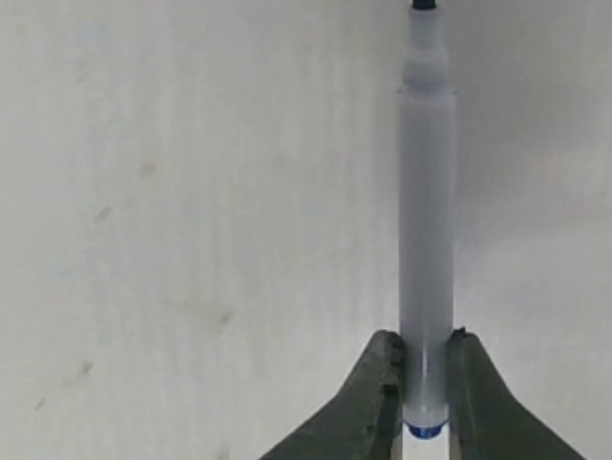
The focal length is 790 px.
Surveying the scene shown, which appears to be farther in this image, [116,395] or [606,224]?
[116,395]

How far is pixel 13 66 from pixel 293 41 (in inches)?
2.25

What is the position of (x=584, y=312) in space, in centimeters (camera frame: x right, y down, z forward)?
(6.2, 1.8, 16.9)

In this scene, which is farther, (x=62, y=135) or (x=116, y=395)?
(x=116, y=395)

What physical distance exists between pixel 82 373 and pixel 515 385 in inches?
4.32

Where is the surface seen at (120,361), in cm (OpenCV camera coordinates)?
(-4.5, 3.3, 20.7)

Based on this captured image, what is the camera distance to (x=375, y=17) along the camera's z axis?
14.4 cm

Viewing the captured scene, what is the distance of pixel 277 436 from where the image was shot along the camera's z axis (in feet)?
0.69

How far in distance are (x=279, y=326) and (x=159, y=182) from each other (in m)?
0.04

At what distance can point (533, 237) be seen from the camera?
0.16 metres

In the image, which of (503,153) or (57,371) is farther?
(57,371)

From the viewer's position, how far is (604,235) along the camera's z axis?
15.8 centimetres

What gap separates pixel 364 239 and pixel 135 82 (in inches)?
2.19

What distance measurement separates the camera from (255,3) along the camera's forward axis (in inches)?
5.84

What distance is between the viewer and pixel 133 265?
188 mm

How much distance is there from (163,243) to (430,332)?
71 millimetres

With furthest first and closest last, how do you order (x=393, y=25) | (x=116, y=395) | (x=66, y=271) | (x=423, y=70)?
1. (x=116, y=395)
2. (x=66, y=271)
3. (x=393, y=25)
4. (x=423, y=70)

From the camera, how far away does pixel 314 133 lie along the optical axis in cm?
16.0

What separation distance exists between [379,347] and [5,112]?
0.09m

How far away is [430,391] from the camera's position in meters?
0.14

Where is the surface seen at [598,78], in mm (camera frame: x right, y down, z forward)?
(54, -28, 140)

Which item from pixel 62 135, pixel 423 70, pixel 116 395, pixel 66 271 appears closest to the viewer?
pixel 423 70

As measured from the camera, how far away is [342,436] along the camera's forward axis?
0.304ft
